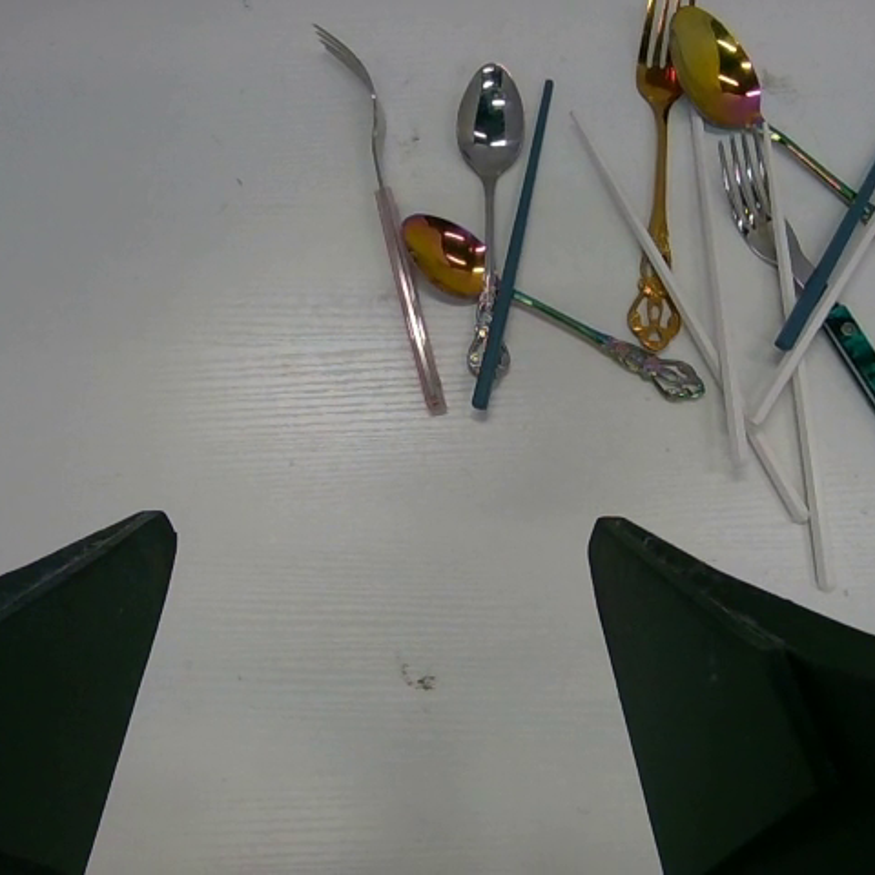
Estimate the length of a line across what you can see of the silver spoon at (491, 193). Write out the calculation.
Actual span ≈ 12.9 cm
Endpoints: (491, 64), (491, 316)
Span in the image = 316 - 64 = 252 px
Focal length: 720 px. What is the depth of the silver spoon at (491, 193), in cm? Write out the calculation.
Depth = focal length · actual span / span in the image = 720 · 12.9 / 252 = 36.9 cm
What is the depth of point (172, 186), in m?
0.37
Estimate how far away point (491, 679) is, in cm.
31.9
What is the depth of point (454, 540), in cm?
33.1
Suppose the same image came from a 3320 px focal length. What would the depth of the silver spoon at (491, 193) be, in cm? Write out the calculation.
Depth = focal length · actual span / span in the image = 3320 · 12.9 / 252 = 170.0 cm
